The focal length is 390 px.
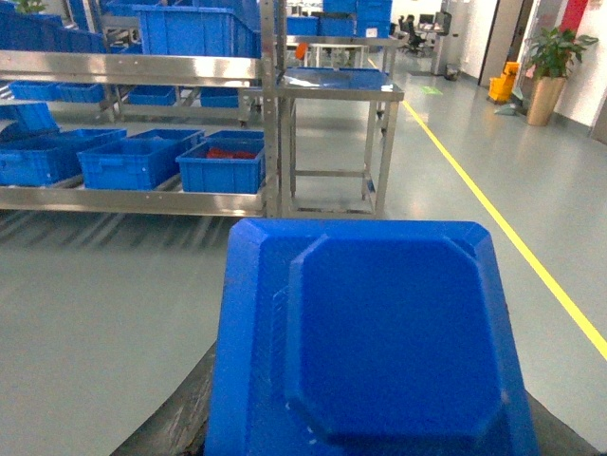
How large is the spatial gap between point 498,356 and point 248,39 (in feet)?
5.99

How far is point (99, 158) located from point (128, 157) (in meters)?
0.13

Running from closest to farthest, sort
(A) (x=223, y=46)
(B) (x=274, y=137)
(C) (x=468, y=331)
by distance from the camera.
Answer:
(C) (x=468, y=331) < (A) (x=223, y=46) < (B) (x=274, y=137)

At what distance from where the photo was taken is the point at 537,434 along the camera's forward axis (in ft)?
0.22

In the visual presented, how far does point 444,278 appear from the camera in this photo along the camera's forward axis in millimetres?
64

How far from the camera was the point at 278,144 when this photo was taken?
5.724ft

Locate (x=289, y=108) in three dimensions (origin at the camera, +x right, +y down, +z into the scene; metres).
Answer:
(-0.099, -0.567, 1.678)

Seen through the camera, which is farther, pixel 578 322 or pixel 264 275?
pixel 578 322

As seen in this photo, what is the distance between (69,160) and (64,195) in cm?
26.2

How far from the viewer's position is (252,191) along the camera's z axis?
5.533 feet

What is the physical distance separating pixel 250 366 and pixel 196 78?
153.1 cm

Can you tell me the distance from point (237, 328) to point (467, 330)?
0.04m

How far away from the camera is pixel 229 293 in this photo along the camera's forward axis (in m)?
0.07

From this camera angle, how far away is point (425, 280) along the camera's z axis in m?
0.06

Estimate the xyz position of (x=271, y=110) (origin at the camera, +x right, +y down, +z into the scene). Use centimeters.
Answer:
(-16.8, -52.6, 157.8)

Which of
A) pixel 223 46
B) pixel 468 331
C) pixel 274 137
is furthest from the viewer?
pixel 274 137

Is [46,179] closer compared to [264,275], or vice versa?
[264,275]

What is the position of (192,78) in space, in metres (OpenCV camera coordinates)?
(-0.443, -0.588, 1.404)

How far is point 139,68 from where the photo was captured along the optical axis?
4.555ft

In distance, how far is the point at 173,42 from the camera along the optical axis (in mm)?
1363

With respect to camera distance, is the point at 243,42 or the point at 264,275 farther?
the point at 243,42

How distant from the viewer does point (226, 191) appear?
168.6 cm
